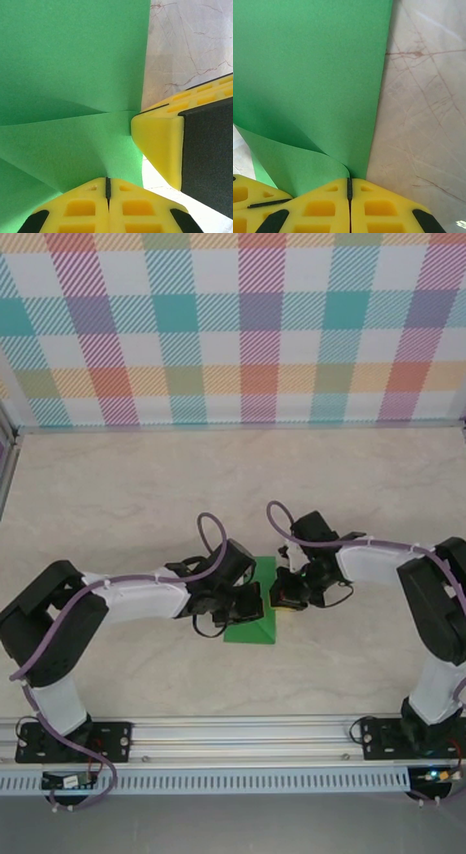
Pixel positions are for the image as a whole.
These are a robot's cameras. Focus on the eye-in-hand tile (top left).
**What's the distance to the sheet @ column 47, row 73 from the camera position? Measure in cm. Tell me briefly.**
Roughly 7.9 cm.

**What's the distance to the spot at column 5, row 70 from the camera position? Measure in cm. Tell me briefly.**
Roughly 6.9 cm.

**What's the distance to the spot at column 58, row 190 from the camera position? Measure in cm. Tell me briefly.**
Roughly 9.2 cm.

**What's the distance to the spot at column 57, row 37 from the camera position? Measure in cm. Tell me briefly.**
Roughly 7.7 cm.

